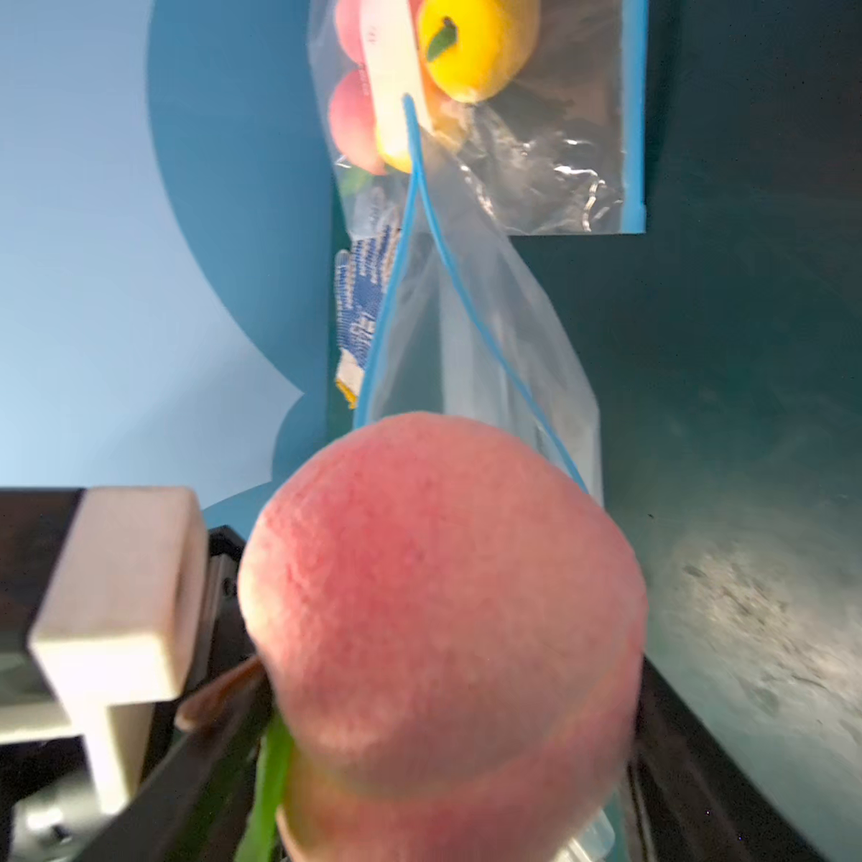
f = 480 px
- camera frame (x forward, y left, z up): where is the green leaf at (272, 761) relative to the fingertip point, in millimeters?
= -16, 26, -4
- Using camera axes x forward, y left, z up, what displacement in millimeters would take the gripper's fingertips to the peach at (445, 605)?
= -24, -2, 23
